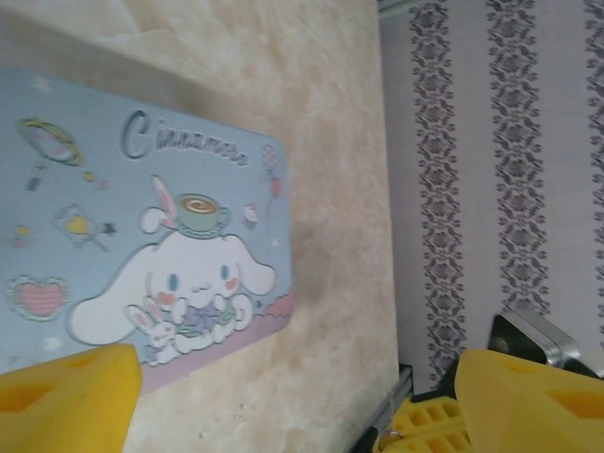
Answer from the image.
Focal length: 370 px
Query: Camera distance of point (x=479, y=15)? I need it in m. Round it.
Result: approximately 0.65 m
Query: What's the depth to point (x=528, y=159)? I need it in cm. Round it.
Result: approximately 62 cm
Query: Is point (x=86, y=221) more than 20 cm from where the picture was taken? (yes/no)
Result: no
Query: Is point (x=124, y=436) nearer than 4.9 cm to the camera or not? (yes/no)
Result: no
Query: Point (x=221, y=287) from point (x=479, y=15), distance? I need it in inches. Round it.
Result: approximately 28 in
